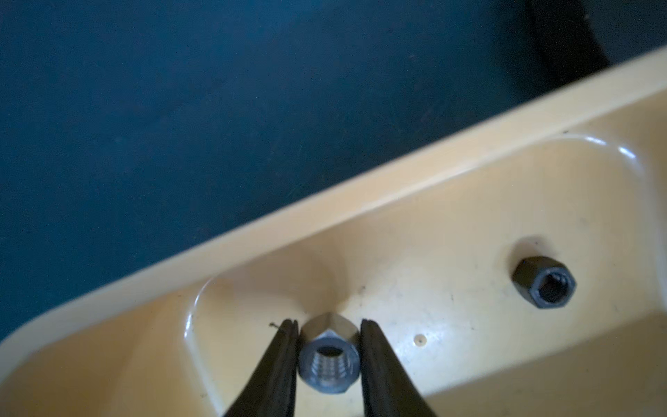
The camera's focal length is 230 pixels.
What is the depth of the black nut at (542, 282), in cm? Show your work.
Real size ≈ 2.0 cm
Edges: (529, 302), (558, 261)
Size in the image = √((558 - 529)² + (302 - 261)²) = 50 px
Depth = focal length · real size / size in the image = 230 · 2.0 / 50 = 9.2 cm
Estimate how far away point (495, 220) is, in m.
0.10
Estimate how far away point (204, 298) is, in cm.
11.3
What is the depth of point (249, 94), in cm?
10.1
